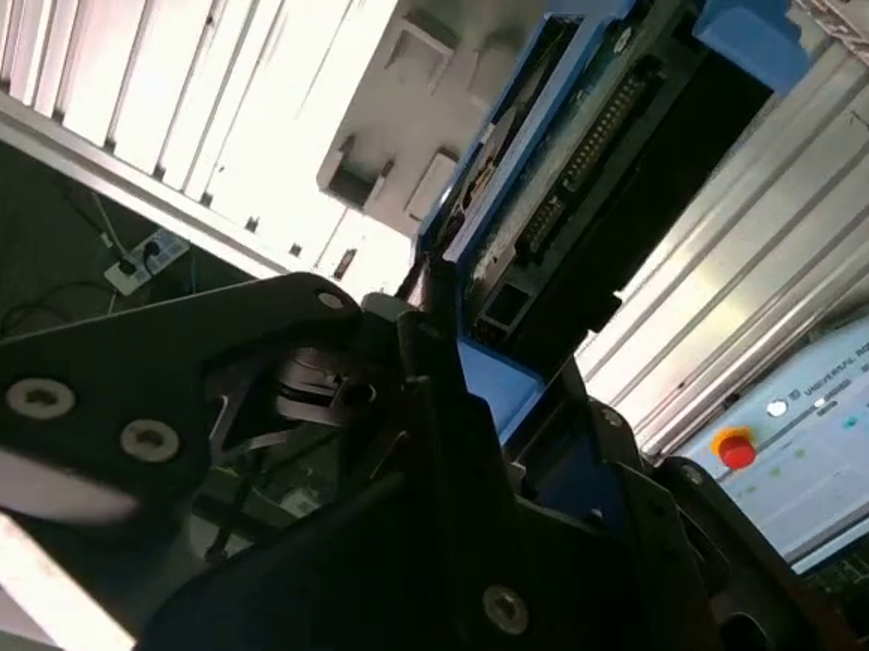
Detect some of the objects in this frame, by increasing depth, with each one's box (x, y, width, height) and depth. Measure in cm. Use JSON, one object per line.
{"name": "blue electronic device", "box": [418, 0, 391, 440], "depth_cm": 12.3}
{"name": "white power strip", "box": [105, 229, 85, 67], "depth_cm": 135.5}

